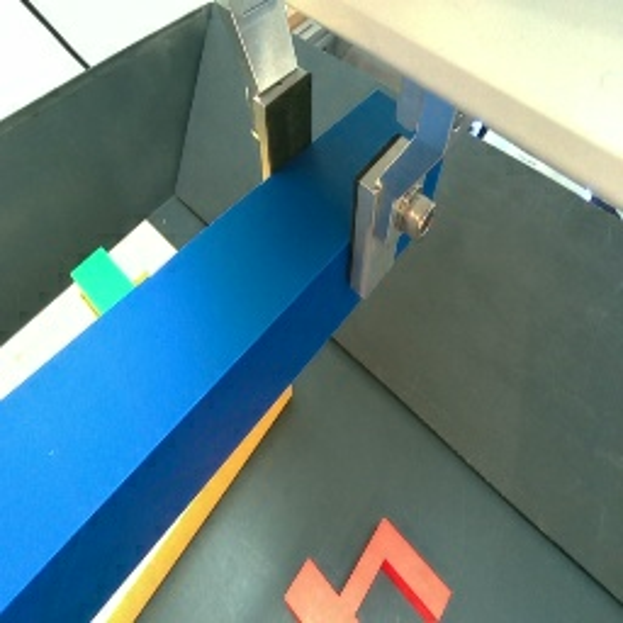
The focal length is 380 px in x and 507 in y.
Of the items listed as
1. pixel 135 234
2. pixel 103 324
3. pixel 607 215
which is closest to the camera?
pixel 103 324

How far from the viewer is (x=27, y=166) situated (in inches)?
15.88

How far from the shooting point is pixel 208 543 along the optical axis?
0.345 m

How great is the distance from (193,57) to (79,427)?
19.43 inches

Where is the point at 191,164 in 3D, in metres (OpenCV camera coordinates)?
(-0.156, -0.151, 0.520)

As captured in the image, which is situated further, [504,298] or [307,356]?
[504,298]

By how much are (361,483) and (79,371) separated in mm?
312

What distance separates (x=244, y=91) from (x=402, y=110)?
15.46 inches

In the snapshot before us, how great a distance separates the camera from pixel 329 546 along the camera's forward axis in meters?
0.346

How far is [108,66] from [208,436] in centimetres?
44.1

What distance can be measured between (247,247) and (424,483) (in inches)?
12.37

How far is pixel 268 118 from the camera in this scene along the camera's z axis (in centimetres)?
13.6

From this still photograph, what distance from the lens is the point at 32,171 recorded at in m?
0.408

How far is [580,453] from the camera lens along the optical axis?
1.082 feet

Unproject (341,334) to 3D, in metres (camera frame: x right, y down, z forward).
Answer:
(0.042, 0.020, 0.431)

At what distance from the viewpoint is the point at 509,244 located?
343mm

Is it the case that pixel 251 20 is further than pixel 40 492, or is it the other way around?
pixel 251 20

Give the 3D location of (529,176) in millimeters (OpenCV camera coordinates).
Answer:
(198, -89, 331)

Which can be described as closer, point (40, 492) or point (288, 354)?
point (40, 492)

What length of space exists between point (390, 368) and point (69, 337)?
33.1 cm

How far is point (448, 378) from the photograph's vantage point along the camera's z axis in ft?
1.240

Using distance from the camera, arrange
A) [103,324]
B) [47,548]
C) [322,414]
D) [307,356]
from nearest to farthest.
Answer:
[47,548], [103,324], [307,356], [322,414]

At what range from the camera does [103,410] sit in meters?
0.101
